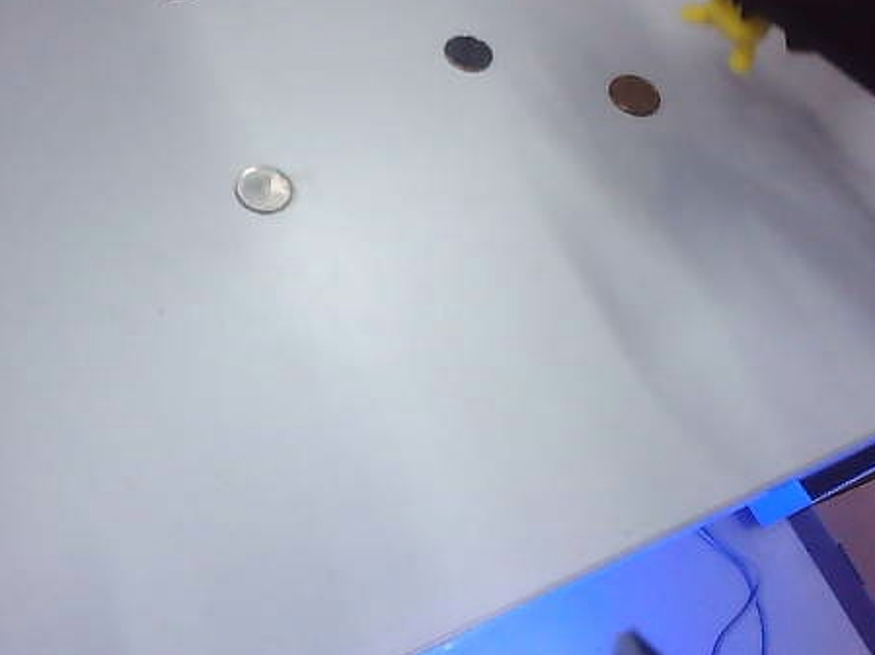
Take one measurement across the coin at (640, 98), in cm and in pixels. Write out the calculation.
Physical size: about 2.1 cm
Endpoints: (608, 82), (659, 108)
Size in the image = sqrt((659 - 608)^2 + (108 - 82)^2) = 57 px
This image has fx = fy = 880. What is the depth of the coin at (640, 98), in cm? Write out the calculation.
Distance = focal length * physical size / size in the image = 880 * 2.1 / 57 = 32.4 cm
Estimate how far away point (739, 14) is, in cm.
29.1
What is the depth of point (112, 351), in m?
0.252
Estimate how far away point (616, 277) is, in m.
0.293
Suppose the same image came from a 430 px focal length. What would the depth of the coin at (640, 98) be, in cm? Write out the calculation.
Distance = focal length * physical size / size in the image = 430 * 2.1 / 57 = 15.8 cm
